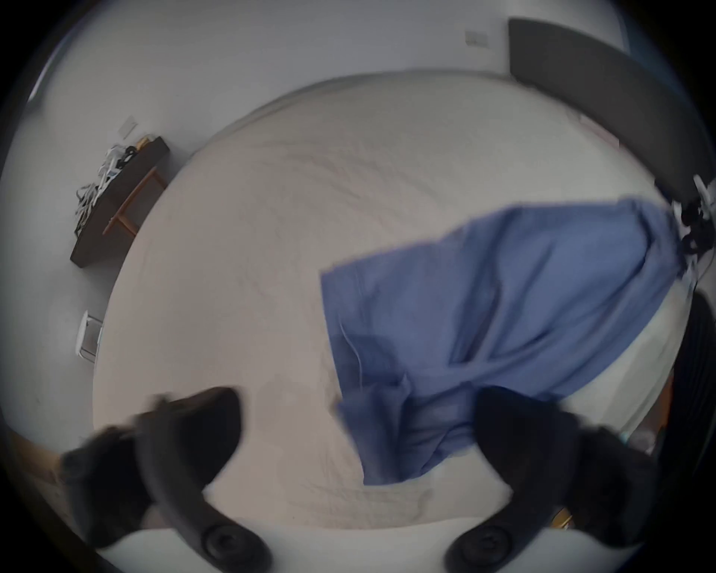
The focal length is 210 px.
Query: Give an estimate of the distance between pixel (304,244) and pixel (443,126).
(a) 13 inches
(b) 6 inches
(c) 29 inches
Result: (a) 13 inches
Query: the depth at pixel (201,285)?
(a) 9 inches
(b) 4 inches
Result: (a) 9 inches
Query: How much more distant than pixel (211,246) is pixel (313,118)?
(a) 10 inches
(b) 5 inches
(c) 7 inches
(d) 14 inches
Result: (c) 7 inches
Query: the camera and pixel (443,126) less than 6.5 inches apart?
(a) No
(b) Yes
Result: (a) No
Query: I'd like to know the distance between pixel (313,118) and pixel (438,275).
(a) 10 inches
(b) 22 inches
Result: (b) 22 inches
Query: So how far away from us is pixel (301,385) in this picture?
(a) 1 inch
(b) 6 inches
(c) 13 inches
(d) 3 inches
Result: (b) 6 inches
Query: Determine whether pixel (438,275) or pixel (304,244) is closer to the camera.
(a) pixel (304,244)
(b) pixel (438,275)
Result: (b) pixel (438,275)
Query: Determine the distance from pixel (201,285) to pixel (211,246).
(a) 3 inches
(b) 2 inches
Result: (a) 3 inches
